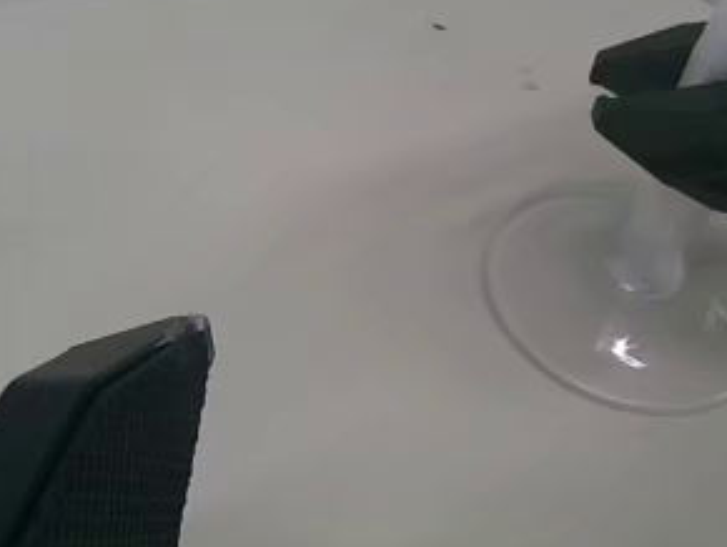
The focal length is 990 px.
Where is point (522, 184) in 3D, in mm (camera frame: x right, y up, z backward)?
(42, 23, -256)

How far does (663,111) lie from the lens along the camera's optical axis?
176 millimetres

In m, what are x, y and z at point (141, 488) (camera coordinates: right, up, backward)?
(-0.018, -0.018, -0.085)

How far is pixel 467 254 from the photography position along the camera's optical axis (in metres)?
0.236

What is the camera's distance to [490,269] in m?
0.234

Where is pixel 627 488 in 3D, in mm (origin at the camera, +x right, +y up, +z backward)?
(53, -43, -194)

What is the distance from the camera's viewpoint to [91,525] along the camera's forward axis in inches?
2.94

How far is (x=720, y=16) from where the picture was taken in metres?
0.170

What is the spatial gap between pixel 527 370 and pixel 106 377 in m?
0.144

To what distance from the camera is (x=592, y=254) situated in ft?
0.790

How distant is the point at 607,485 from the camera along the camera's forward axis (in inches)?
7.65

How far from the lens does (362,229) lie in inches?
9.38

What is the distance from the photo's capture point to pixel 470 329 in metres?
0.220

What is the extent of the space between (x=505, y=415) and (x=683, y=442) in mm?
38

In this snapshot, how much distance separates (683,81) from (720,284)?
0.072m
